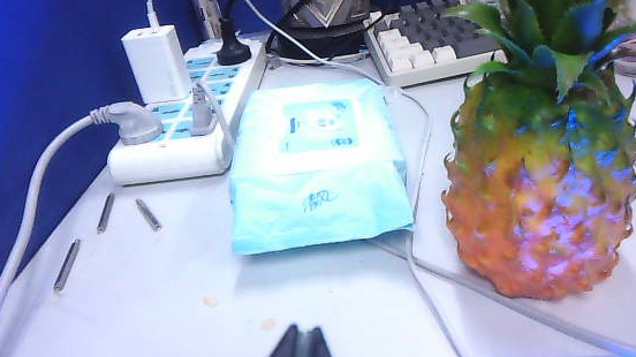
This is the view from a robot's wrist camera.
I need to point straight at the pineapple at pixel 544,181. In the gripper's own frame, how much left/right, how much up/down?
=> right 3.7 inches and down 2.3 inches
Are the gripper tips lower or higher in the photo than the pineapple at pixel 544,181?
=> lower
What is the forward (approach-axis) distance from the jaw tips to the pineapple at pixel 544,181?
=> 5.1 inches
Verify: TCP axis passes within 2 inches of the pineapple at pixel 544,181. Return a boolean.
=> false
